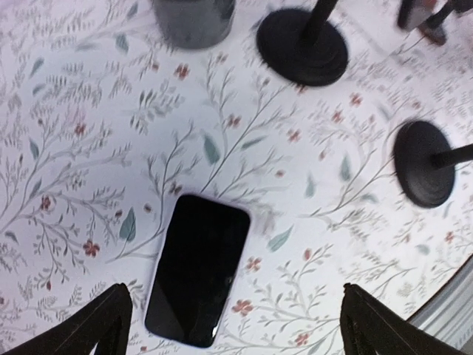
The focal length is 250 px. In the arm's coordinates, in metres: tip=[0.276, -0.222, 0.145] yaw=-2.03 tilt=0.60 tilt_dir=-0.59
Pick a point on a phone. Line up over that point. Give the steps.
Phone: at (208, 229)
Going straight down, the gripper lands at: (223, 252)
Error right in the image ≈ -0.013 m
Error up in the image ≈ 0.022 m
Image right, in the arm's axes = (cos(yaw), sin(yaw)) = (cos(-2.03), sin(-2.03)) = (-0.443, -0.896)
Image up, in the arm's axes = (-sin(yaw), cos(yaw)) = (0.896, -0.443)
Move = error right · image right + error up · image up = -0.013 · (-0.443, -0.896) + 0.022 · (0.896, -0.443) = (0.025, 0.002) m
Goal = tip + move = (0.276, -0.222) + (0.025, 0.002) = (0.301, -0.220) m
Distance to move = √(0.025² + 0.002²) = 0.025 m
Lined up to begin with (within 0.02 m)? 0.025 ≥ 0.02, so no
